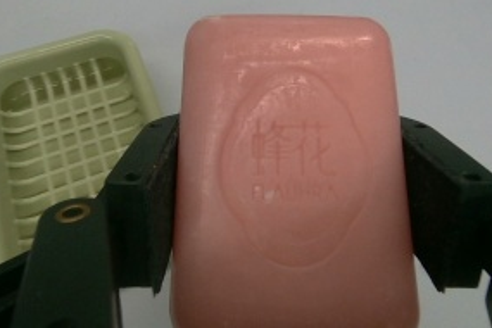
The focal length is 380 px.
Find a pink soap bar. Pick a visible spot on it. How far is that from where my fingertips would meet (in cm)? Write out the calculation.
Where the fingertips would meet: pixel (275, 145), depth: about 11.4 cm
Pink soap bar: pixel (292, 258), depth: about 7.4 cm
Ahead = object depth - fingertip depth = 7.4 - 11.4 = -4.0 cm
Right of the fingertips: about 0.0 cm
Down from the fingertips: about 2.0 cm
Total distance = sqrt(ahead^2 + right^2 + down^2) = sqrt((-4.0)^2 + 0.0^2 + 2.0^2) = 4.5 cm
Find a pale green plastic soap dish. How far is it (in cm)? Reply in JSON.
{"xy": [64, 104], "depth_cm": 19.9}
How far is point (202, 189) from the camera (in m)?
0.078
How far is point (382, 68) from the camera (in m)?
0.085
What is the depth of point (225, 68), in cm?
8.3
